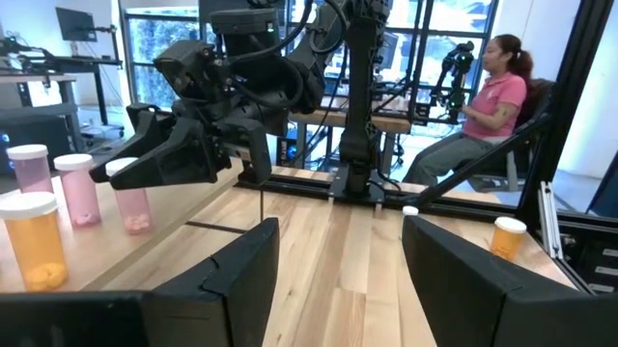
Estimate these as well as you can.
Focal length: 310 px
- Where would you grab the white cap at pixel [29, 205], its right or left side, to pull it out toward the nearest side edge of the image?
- left
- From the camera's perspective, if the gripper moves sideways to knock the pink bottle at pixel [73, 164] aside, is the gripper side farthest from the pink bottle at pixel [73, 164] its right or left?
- right
